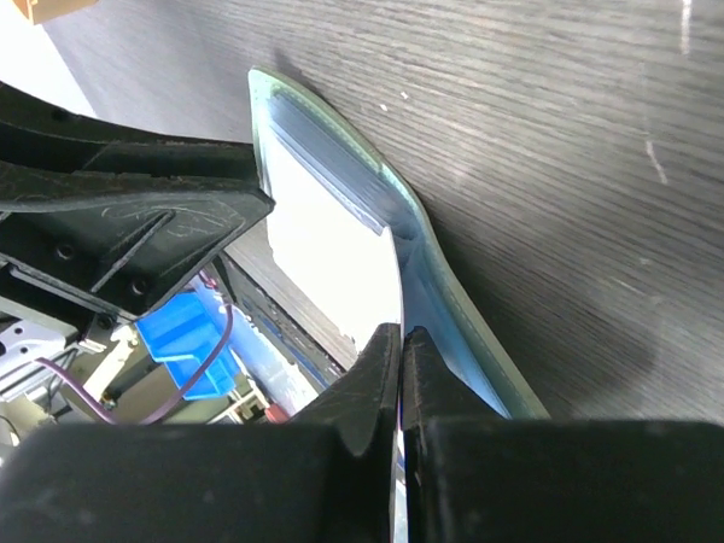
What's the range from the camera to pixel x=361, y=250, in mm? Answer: 166 mm
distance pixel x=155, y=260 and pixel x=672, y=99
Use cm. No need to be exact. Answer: 19 cm
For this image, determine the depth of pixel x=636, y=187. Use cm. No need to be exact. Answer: 9 cm
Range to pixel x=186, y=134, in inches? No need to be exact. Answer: 14 in
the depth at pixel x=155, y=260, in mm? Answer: 218 mm
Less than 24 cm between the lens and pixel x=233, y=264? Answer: No
